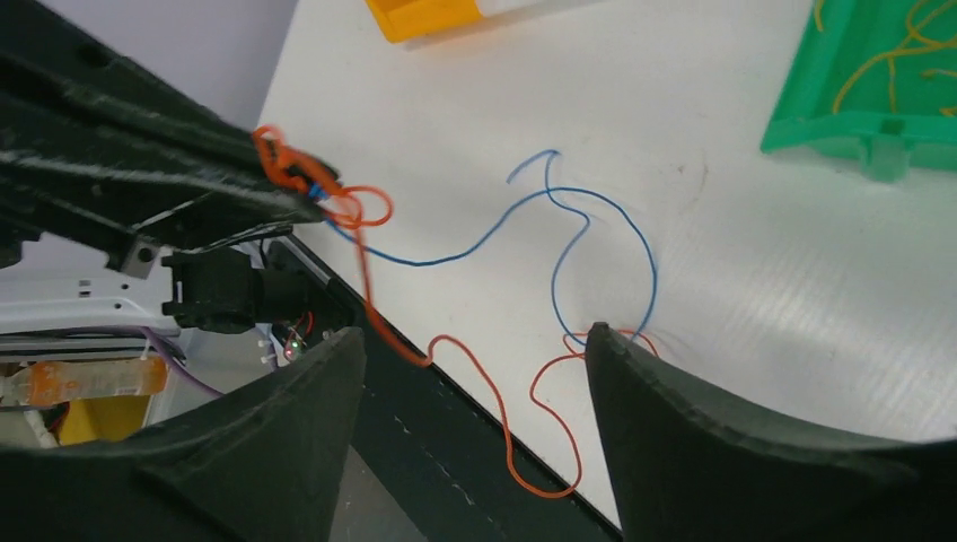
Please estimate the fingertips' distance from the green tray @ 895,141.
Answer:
19.2 cm
